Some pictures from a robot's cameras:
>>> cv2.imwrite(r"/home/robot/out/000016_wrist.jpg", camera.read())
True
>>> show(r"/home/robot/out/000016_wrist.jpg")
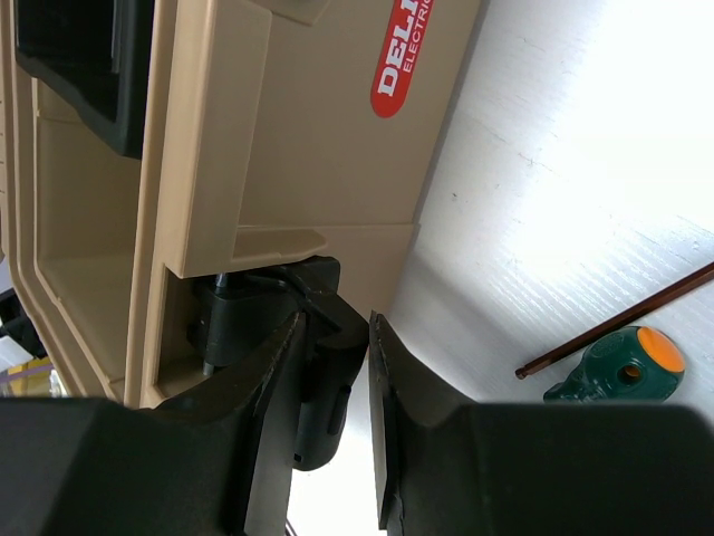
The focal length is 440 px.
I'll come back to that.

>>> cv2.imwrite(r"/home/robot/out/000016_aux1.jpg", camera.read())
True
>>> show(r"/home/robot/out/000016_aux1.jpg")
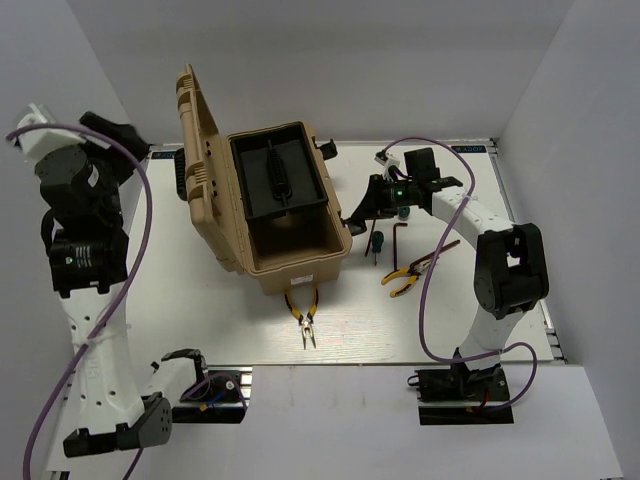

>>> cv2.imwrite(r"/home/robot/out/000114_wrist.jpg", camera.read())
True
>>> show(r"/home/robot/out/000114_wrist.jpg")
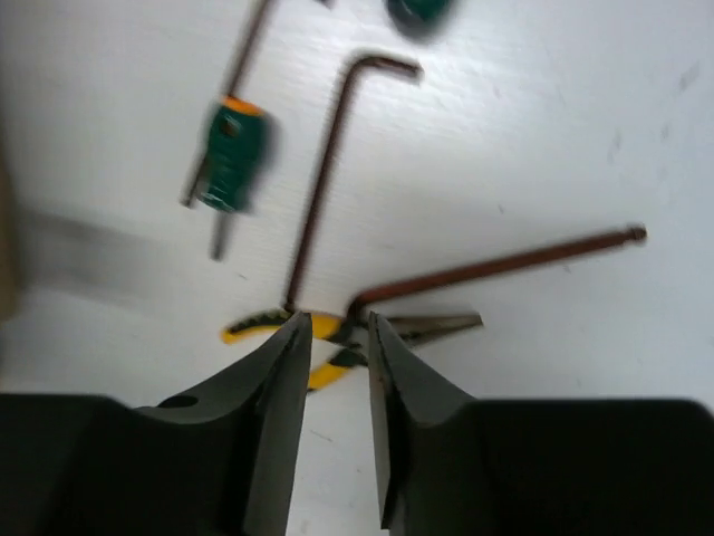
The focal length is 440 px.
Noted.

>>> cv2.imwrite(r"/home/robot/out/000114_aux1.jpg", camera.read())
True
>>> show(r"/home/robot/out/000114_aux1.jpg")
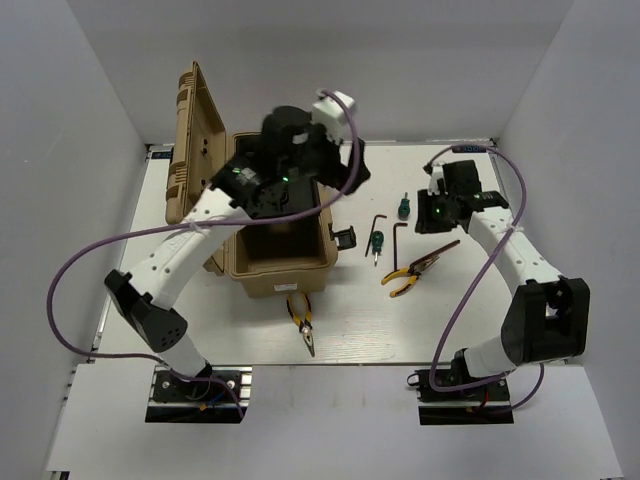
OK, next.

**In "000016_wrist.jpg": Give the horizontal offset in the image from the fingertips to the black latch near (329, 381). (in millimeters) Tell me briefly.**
2 millimeters left, roughly.

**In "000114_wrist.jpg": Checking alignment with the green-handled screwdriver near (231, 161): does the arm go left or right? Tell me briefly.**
That's left.

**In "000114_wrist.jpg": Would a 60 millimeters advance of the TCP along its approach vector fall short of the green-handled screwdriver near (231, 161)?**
yes

